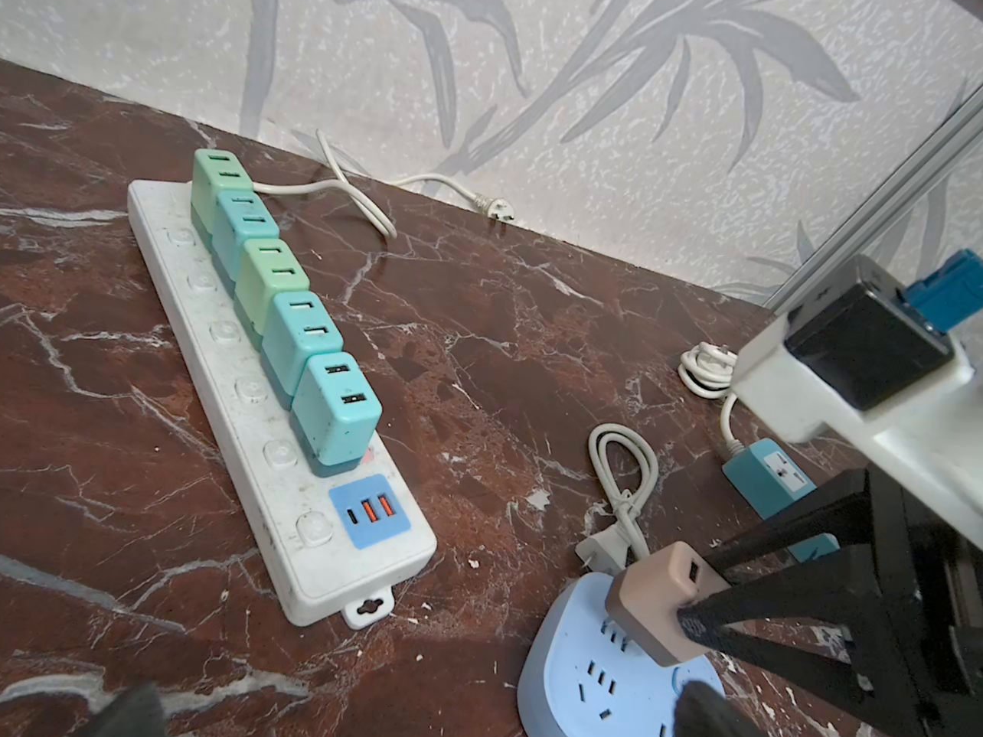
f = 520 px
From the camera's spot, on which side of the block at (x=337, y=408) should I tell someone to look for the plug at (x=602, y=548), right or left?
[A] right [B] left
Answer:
[A] right
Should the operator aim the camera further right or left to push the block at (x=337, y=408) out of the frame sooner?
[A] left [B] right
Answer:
[B] right
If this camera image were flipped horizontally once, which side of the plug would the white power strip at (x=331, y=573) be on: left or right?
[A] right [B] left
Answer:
[A] right
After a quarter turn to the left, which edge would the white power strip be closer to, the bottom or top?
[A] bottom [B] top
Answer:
[A] bottom
